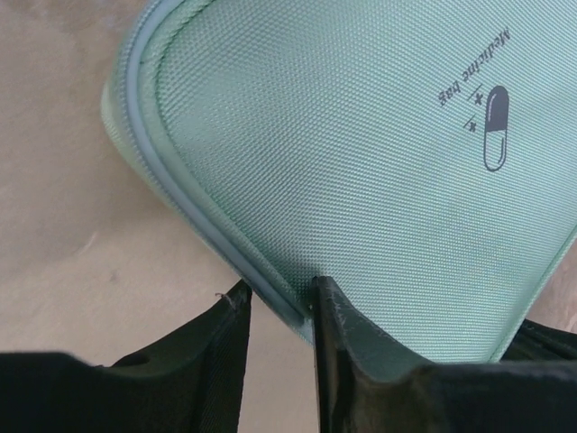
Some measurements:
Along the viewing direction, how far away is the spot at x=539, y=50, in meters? Close to 0.195 m.
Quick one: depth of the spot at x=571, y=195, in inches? I'd say 8.8 in.
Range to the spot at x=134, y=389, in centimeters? 5.1 cm.
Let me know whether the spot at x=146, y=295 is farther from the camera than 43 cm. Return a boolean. false
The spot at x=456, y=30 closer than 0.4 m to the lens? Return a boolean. true
